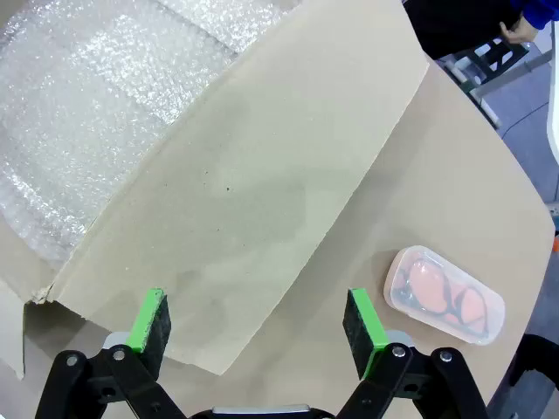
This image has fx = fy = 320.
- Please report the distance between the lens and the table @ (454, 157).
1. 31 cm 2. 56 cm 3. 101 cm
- 1. 31 cm
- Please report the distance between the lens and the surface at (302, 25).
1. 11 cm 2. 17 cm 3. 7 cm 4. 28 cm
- 2. 17 cm
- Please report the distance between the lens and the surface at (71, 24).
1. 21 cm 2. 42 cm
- 1. 21 cm
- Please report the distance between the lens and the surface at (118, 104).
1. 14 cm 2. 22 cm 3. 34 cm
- 2. 22 cm
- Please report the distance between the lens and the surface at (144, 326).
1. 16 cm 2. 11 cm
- 2. 11 cm
